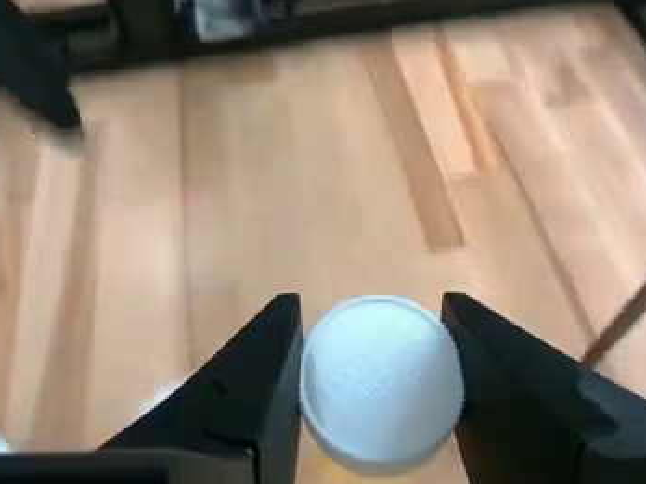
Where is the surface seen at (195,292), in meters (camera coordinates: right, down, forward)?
(-0.073, 0.028, 0.349)

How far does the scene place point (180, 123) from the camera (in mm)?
423

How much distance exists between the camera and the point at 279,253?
36.0 cm

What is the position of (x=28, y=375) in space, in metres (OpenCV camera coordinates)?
(-0.157, 0.071, 0.325)

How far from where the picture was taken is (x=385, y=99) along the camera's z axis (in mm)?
426

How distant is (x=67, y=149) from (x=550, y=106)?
335 mm

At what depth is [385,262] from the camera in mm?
352

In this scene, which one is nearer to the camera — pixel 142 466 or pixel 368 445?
pixel 142 466

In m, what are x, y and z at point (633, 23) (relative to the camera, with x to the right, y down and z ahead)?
(0.236, -0.166, 0.449)

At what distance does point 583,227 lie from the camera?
14.14 inches

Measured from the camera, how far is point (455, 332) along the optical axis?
9.5cm

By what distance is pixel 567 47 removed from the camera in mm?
447

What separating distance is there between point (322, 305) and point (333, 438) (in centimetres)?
25.4

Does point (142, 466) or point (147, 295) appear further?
point (147, 295)

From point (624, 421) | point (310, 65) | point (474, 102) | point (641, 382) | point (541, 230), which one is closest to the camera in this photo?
point (624, 421)

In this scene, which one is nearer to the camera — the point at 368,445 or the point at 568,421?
the point at 568,421

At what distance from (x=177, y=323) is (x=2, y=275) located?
4.54 inches

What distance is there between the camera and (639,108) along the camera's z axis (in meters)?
0.409

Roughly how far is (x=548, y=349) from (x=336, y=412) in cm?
3.1

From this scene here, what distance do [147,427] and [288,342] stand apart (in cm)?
2.6

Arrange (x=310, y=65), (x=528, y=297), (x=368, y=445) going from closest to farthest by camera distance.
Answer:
(x=368, y=445)
(x=528, y=297)
(x=310, y=65)

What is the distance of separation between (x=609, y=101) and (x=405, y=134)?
0.146 meters

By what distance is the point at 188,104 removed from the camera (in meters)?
0.434
